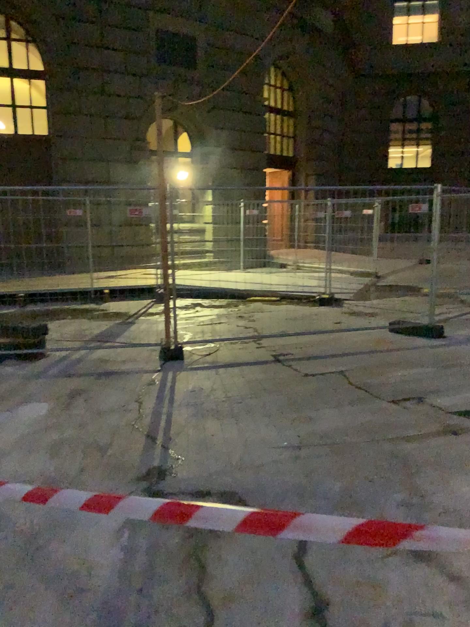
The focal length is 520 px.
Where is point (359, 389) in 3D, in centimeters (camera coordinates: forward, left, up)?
(495, -120, -79)

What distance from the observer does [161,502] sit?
1073mm

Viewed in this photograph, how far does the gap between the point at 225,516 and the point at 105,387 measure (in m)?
4.16

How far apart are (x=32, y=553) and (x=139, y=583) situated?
59 cm

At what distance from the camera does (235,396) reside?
15.5 feet

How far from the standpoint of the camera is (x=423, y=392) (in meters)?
4.77

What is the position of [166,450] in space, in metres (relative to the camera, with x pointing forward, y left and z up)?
(3.57, 0.46, -0.99)

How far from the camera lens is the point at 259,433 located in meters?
3.86

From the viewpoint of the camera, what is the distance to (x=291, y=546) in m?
2.49

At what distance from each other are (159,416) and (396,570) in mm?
2362

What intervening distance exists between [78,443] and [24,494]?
2592 millimetres

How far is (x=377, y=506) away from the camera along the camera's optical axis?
2.85m

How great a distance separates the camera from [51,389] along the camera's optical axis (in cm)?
490

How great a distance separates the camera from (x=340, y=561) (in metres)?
2.37

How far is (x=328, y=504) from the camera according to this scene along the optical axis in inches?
114

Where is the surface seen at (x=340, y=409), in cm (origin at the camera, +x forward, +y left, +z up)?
(439, -90, -86)

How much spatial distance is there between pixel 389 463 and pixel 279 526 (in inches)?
105
